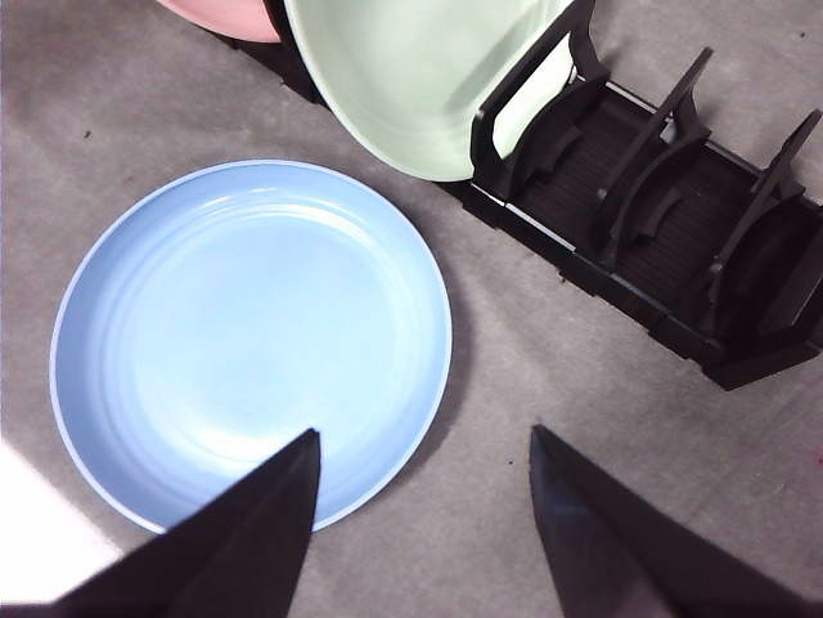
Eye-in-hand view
Operator: What movement along the gripper's own three axes takes its tips to the pink plate located at x=244, y=19 in centimetres? Answer in JSON. Count left and up and forward as positive.
Robot: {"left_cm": 9.6, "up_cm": 10.3, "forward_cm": 24.7}
Operator: Distance between end-effector fingertips and the black dish rack located at x=698, y=241 in centimetres? Answer in JSON.
Robot: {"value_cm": 26.7}
Operator: Is the target, the blue plate located at x=264, y=301, left or right of where the fingers are? Answer in JSON.
Robot: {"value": "left"}
Operator: fingertips to the blue plate located at x=264, y=301, forward component along the gripper's axis only in centimetres? Answer in JSON.
Robot: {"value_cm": 19.4}
